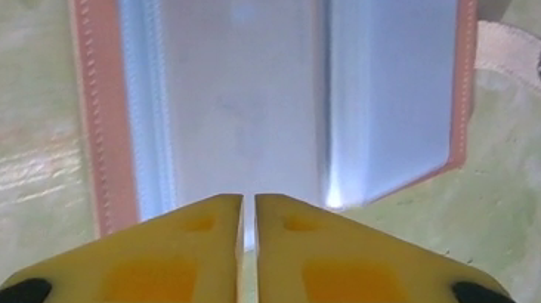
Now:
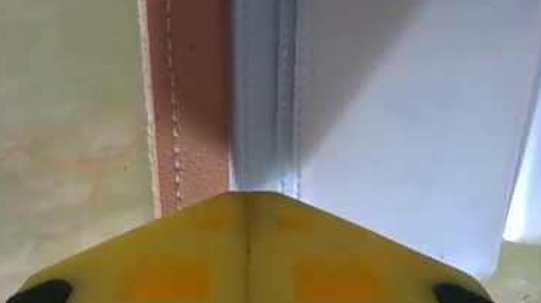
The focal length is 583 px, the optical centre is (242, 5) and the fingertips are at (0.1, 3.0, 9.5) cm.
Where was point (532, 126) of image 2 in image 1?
[329, 131]
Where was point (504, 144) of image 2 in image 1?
[303, 140]
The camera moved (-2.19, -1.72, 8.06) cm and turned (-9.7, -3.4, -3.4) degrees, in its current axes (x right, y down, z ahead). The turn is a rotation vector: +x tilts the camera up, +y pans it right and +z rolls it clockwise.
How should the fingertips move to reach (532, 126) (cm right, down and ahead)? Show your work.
In image 1: (329, 131)
Lens distortion: small
Without the rotation = (329, 131) rotated by (9.7, 3.4, 3.4) degrees = (358, 37)
Disparity in x = 358 - 532 = -174 px
Pixels from centre = 358 - 242 = 116 px
Depth = (focal length · move right - pixels from centre · move ahead) / disparity = (583 · (-2.19) - 116 · 8.06) / (-174) = (-1276.77 - 934.96) / (-174) = -2211.73 / (-174) = 12.7 cm
Right of the camera = (x - centre x) · depth / focal length = (532 - 242) · 12.7 / 583 = 6.3 cm
Down from the camera = (y - centre y) · depth / focal length = (126 - 5) · 12.7 / 583 = 2.6 cm
From the fingertips = (right, down, depth) - fingertips = (6.3, 2.6, 12.7) - (0.1, 3.0, 9.5) = (6.2, -0.4, 3.2) cm
Between the fingers? no
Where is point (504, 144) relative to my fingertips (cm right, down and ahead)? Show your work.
In image 1: (303, 140)
Lens distortion: small
Without the rotation = (303, 140) rotated by (9.7, 3.4, 3.4) degrees = (331, 44)
Disparity in x = 331 - 504 = -173 px
Pixels from centre = 331 - 242 = 89 px
Depth = (focal length · move right - pixels from centre · move ahead) / disparity = (583 · (-2.19) - 89 · 8.06) / (-173) = (-1276.77 - 717.34) / (-173) = -1994.11 / (-173) = 11.5 cm
Right of the camera = (x - centre x) · depth / focal length = (504 - 242) · 11.5 / 583 = 5.2 cm
Down from the camera = (y - centre y) · depth / focal length = (144 - 5) · 11.5 / 583 = 2.7 cm
From the fingertips = (right, down, depth) - fingertips = (5.2, 2.7, 11.5) - (0.1, 3.0, 9.5) = (5.1, -0.3, 2.0) cm
Between the fingers? no
